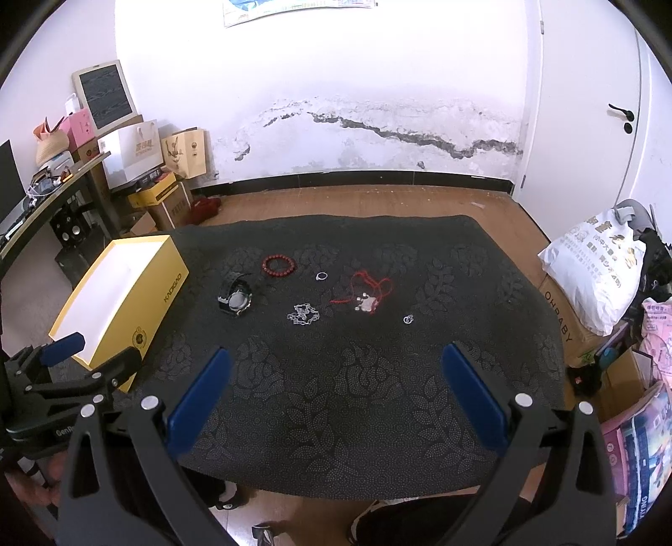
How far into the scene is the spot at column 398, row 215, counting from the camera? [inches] 55.8 inches
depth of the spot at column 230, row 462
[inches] 9.8 inches
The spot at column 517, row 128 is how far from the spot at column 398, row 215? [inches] 45.7 inches
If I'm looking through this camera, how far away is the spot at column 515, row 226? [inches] 51.5 inches
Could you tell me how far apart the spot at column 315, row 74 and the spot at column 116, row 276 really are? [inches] 57.3 inches
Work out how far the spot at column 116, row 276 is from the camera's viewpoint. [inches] 19.1 inches
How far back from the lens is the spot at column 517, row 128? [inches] 49.4 inches
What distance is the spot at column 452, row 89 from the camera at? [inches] 46.2 inches
